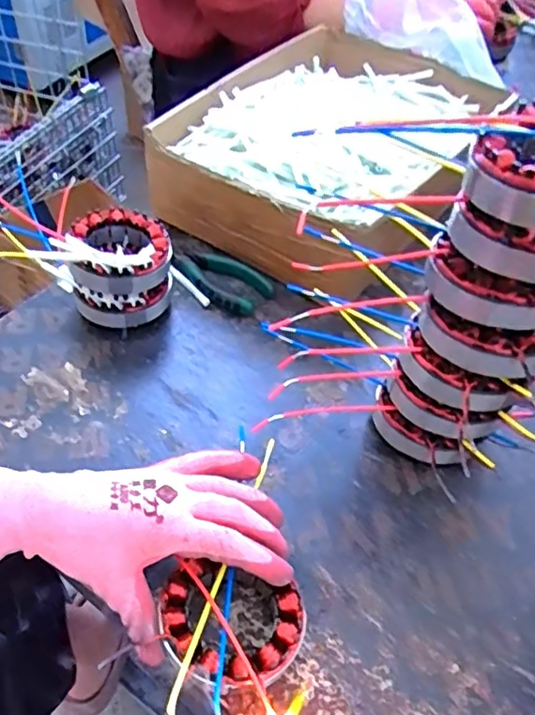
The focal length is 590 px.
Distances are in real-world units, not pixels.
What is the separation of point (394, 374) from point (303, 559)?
0.479 feet

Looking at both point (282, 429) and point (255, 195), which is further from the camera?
point (255, 195)

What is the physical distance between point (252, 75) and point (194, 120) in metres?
0.099

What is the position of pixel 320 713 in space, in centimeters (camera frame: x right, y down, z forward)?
(3.2, 20.9, 32.3)

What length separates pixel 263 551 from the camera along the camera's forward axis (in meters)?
0.331

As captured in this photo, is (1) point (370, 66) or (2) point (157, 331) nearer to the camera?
(2) point (157, 331)

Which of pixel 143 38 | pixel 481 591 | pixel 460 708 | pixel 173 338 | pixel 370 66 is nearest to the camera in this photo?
pixel 460 708

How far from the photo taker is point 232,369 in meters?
0.508

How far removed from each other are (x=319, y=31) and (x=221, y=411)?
0.480m

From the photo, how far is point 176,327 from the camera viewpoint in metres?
0.532

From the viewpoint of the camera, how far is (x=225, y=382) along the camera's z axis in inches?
19.61

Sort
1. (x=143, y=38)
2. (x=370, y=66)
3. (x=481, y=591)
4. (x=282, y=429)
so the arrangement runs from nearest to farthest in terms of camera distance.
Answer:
1. (x=481, y=591)
2. (x=282, y=429)
3. (x=370, y=66)
4. (x=143, y=38)

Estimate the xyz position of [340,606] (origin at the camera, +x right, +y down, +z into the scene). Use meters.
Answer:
(0.047, 0.164, 0.372)

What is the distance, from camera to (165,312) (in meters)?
0.536

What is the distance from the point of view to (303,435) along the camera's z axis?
464mm

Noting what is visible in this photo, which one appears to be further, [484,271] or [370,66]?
[370,66]

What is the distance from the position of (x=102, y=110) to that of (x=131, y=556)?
1.194m

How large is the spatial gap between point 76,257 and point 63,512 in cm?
22.9

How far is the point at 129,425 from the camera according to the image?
45.5cm

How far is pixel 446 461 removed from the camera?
0.445 m

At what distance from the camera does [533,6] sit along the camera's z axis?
41.87 inches

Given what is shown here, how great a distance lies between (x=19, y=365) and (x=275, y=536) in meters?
0.271

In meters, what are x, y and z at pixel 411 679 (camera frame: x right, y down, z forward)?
(0.087, 0.196, 0.343)
